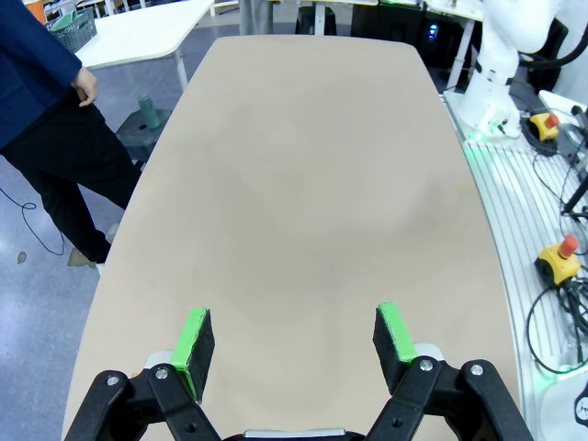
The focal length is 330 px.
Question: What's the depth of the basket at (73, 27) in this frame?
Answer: Roughly 945 mm.

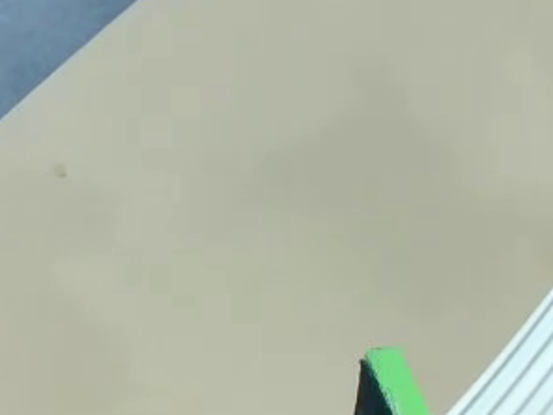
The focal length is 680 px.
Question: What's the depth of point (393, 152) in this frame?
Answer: Roughly 770 mm.

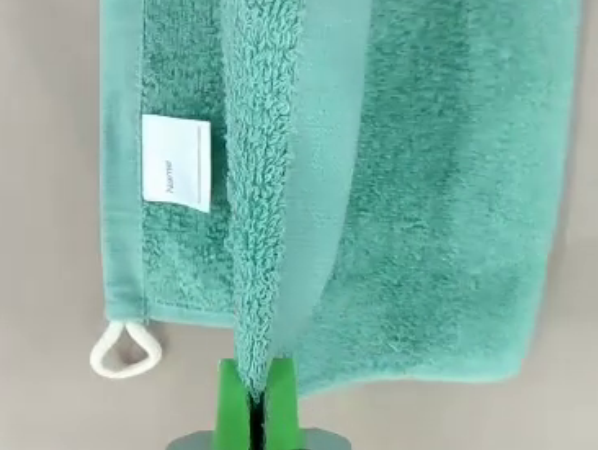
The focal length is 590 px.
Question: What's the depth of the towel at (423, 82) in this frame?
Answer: Roughly 194 mm.

